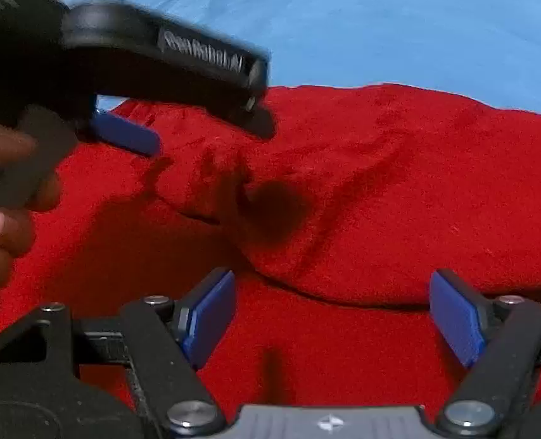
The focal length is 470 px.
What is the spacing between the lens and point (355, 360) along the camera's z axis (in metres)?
0.164

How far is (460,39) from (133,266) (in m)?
0.314

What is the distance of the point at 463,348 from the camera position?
0.320ft

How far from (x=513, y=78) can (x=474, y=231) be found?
17.4 centimetres

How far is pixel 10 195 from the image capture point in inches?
6.46

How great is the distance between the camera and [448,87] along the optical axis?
0.986 feet

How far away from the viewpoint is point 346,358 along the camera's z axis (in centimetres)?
16.6

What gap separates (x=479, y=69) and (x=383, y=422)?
31.7 centimetres

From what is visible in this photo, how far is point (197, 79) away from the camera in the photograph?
0.150 meters

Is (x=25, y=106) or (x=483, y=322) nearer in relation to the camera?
(x=483, y=322)

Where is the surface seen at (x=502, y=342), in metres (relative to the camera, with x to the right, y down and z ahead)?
(0.040, 0.023, 0.075)

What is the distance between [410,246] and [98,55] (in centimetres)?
13.9

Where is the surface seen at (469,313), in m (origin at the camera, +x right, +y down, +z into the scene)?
(0.044, 0.022, 0.097)

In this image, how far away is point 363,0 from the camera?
0.486 metres

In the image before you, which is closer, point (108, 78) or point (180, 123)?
point (108, 78)

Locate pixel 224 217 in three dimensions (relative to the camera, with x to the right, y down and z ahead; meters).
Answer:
(-0.022, -0.001, 0.228)

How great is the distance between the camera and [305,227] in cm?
21.2

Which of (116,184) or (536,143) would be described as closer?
(536,143)

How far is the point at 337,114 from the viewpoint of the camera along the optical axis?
28.5cm

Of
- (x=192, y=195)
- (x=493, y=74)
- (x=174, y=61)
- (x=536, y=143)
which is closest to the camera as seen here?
(x=174, y=61)

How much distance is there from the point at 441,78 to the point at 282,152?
0.140m

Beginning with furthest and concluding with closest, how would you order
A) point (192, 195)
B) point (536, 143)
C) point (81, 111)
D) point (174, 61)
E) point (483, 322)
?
point (192, 195) > point (536, 143) > point (81, 111) > point (174, 61) > point (483, 322)

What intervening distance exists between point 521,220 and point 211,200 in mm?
149
